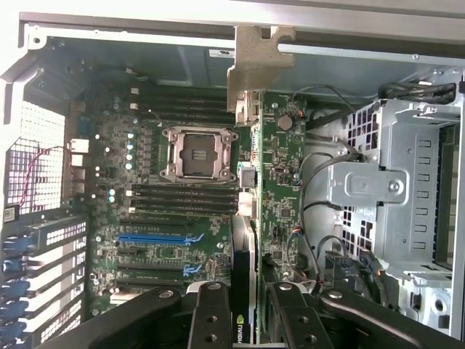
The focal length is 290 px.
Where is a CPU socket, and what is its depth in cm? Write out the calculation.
Position in the image: (199, 150)
Opposite edges: (168, 153), (230, 157)
Apparent size = √((230 - 168)² + (157 - 153)²) = 62 px
Real size ≈ 8.3 cm
Distance = focal length × real size / apparent size = 290 × 8.3 / 62 = 38.8 cm
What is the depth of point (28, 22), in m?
0.236
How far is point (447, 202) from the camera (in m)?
0.315
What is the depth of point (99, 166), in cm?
38.3
